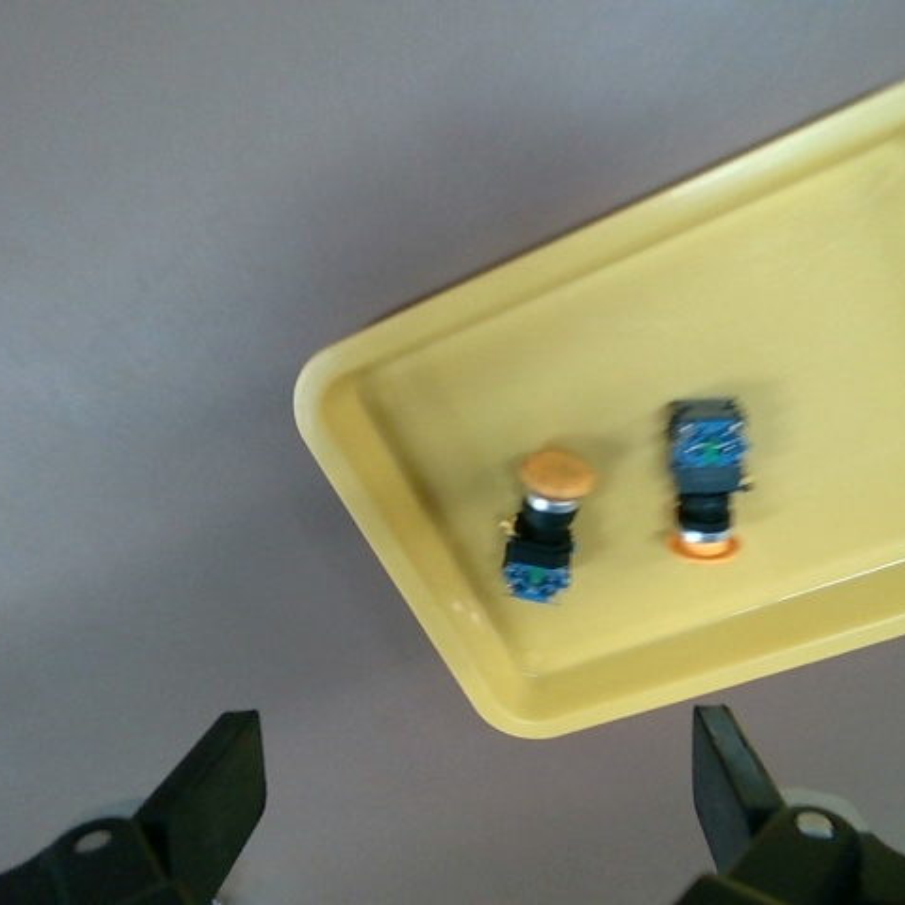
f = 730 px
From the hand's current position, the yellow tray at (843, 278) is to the right.
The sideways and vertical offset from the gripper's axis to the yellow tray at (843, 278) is 6.3 in to the right and 4.8 in up.
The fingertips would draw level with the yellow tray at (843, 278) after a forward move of 7.4 in.
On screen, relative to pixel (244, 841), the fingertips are higher.
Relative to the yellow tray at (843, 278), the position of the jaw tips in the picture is lower.
